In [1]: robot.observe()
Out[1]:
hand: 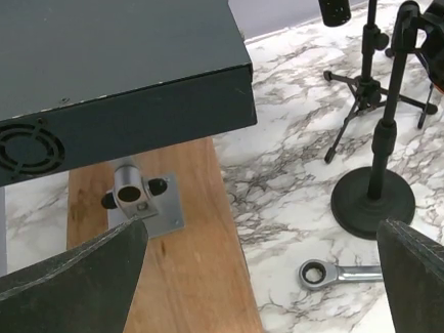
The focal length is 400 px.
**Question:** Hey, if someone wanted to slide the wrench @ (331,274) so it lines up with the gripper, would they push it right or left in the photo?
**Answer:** left

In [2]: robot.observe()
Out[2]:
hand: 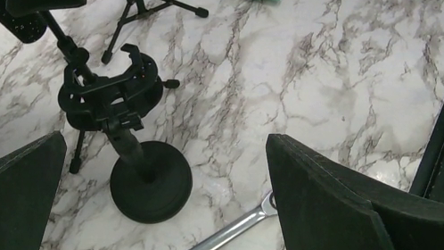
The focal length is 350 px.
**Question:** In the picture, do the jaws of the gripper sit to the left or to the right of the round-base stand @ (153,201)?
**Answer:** right

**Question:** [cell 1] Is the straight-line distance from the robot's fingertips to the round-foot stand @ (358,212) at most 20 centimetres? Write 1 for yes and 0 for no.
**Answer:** 0

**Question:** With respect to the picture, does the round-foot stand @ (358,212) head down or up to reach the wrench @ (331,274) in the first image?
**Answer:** down

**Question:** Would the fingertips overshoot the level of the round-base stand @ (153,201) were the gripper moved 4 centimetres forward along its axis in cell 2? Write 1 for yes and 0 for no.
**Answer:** 0

